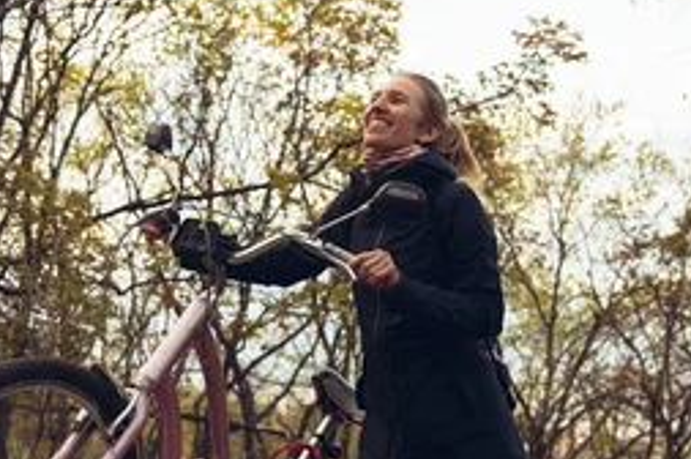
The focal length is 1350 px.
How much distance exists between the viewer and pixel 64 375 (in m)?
3.55

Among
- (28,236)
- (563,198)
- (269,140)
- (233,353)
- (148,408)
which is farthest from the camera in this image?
(563,198)

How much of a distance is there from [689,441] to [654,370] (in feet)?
4.51

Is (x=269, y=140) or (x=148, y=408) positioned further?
(x=269, y=140)

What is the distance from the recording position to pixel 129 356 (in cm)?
982

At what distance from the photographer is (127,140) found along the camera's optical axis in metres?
17.5

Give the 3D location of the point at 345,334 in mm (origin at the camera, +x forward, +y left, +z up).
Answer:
(18004, 0, -1404)

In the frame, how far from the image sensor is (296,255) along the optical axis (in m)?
4.06

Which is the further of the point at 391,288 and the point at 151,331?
the point at 151,331

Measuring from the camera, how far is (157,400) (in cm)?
376

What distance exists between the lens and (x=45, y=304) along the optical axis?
914 centimetres

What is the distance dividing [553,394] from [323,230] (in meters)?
22.2

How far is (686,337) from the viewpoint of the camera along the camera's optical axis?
2321cm

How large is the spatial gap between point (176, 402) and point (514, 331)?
23691mm

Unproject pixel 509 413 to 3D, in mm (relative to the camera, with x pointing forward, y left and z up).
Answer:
(4101, -499, -562)

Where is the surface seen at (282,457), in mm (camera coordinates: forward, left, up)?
(4605, 215, -780)

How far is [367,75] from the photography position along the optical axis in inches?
730

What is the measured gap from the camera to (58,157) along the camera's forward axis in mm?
14796

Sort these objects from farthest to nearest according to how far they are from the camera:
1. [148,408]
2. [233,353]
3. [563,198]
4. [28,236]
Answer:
1. [563,198]
2. [233,353]
3. [28,236]
4. [148,408]

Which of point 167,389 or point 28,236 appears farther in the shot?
point 28,236

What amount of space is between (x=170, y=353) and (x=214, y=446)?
494 millimetres

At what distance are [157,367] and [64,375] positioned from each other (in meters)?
0.30

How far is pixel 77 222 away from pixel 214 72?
7.33 m
